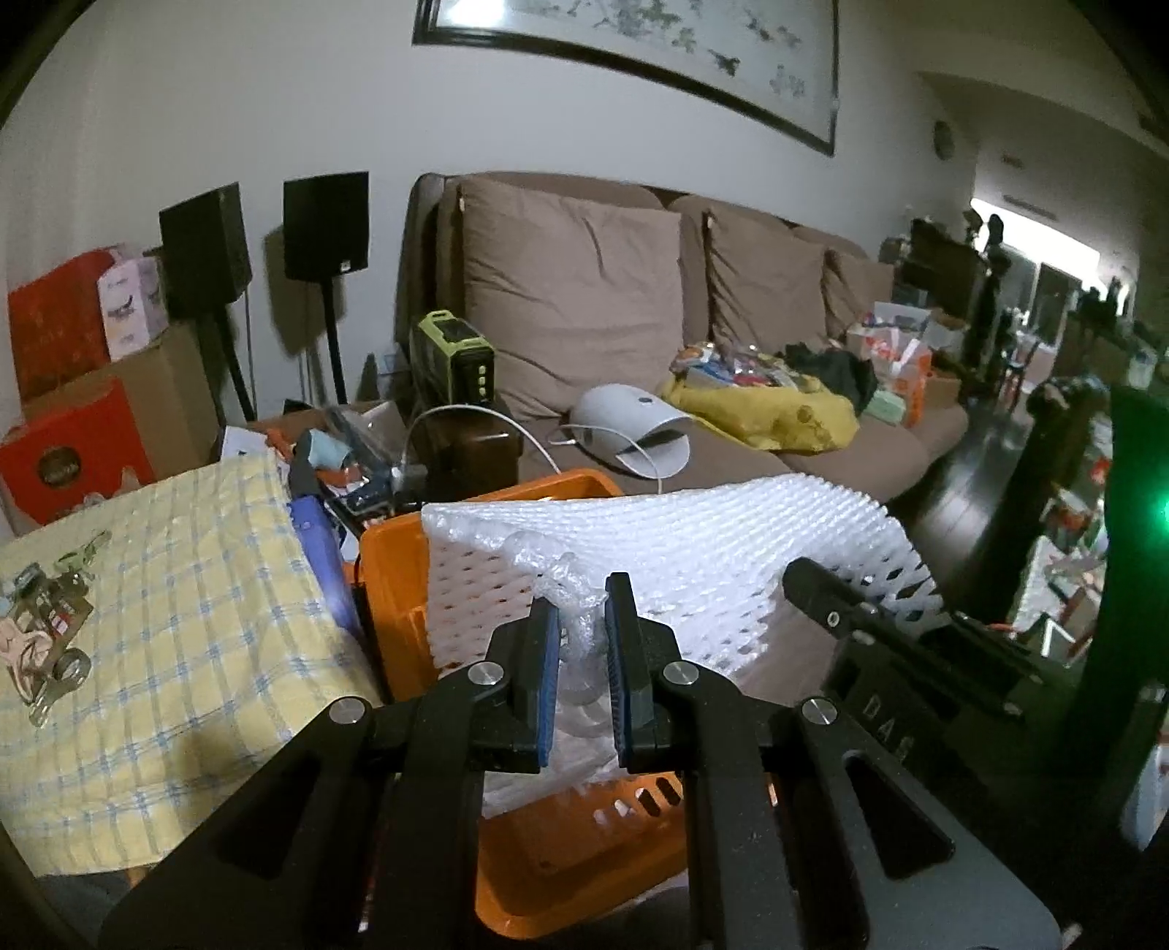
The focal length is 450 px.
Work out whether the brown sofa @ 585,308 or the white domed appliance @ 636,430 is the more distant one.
The brown sofa.

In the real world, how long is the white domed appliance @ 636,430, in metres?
0.215m.

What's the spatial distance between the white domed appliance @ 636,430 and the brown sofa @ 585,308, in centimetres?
34.0cm.

